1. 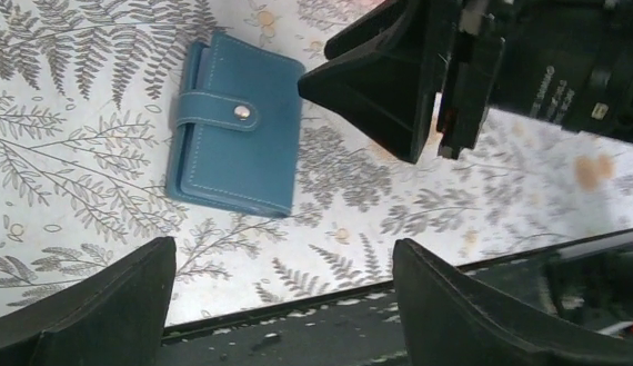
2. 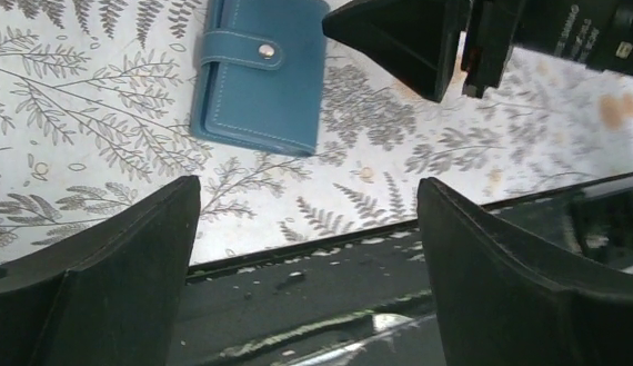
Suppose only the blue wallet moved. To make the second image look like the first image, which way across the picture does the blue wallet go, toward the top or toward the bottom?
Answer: Toward the bottom
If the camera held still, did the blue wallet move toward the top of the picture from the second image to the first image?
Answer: No
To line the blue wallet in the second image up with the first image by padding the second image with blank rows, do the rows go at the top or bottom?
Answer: Top
